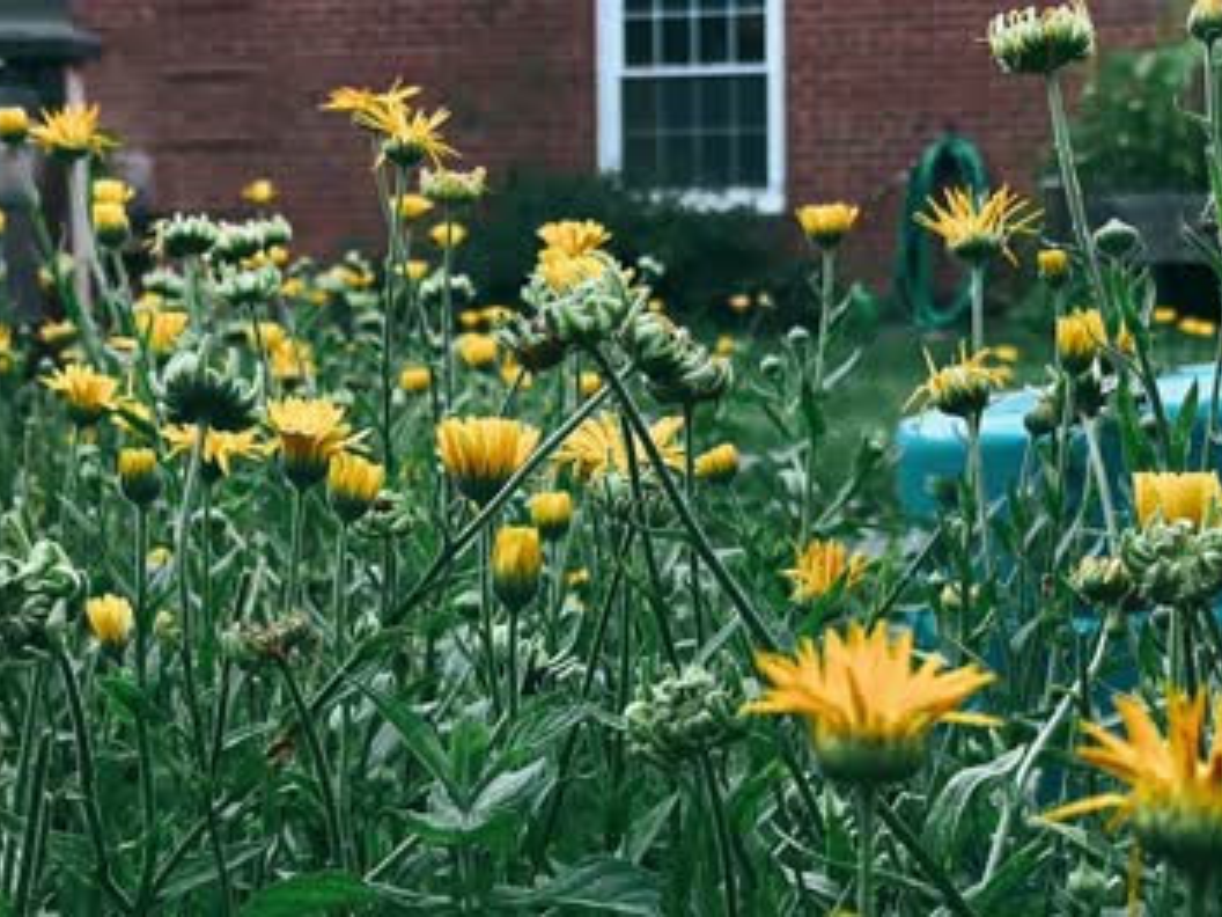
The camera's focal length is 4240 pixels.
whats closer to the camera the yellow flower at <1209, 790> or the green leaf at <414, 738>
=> Looks like the yellow flower.
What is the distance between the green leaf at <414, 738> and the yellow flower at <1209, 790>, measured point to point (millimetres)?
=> About 371 millimetres.
